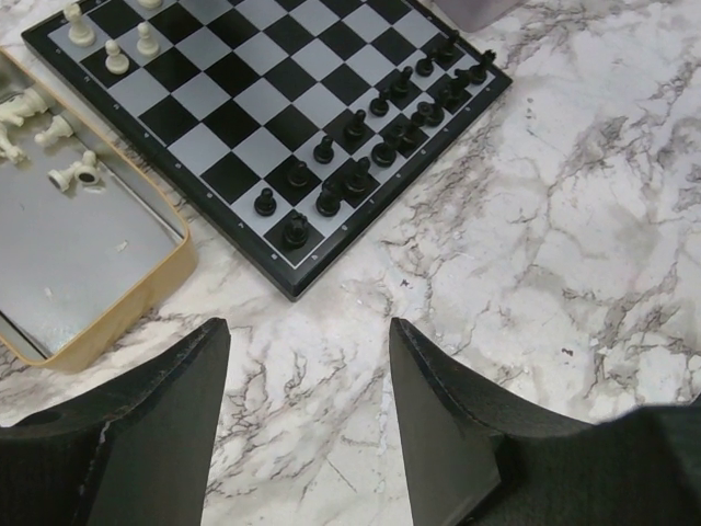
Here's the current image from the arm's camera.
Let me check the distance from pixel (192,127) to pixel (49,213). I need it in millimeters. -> 115 millimeters or so.
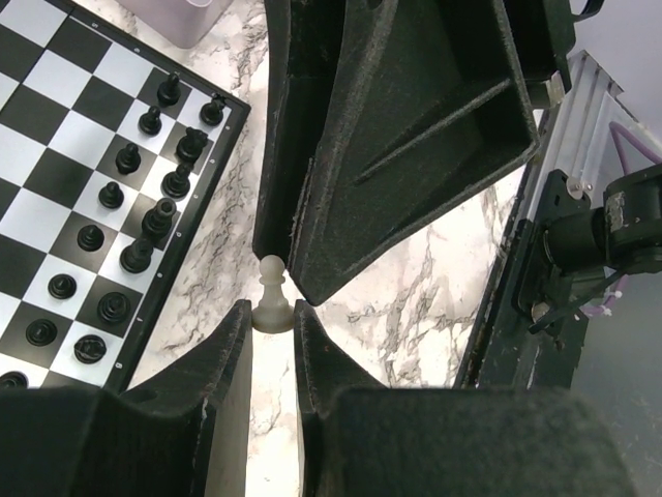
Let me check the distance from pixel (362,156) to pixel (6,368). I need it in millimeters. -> 248 millimeters or so.
